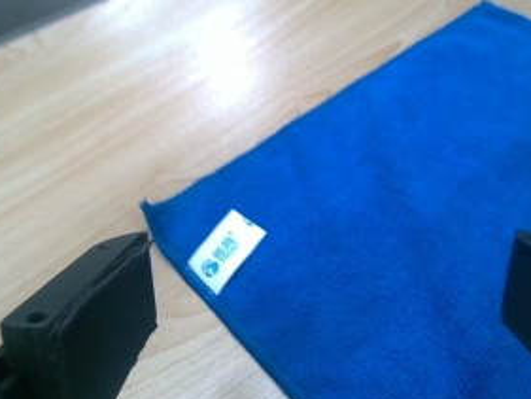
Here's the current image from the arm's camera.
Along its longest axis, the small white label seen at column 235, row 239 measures 3.6 centimetres.
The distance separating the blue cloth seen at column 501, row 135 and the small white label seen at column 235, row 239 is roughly 16.0 centimetres.
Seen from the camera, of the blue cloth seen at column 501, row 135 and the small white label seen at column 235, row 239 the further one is the blue cloth.
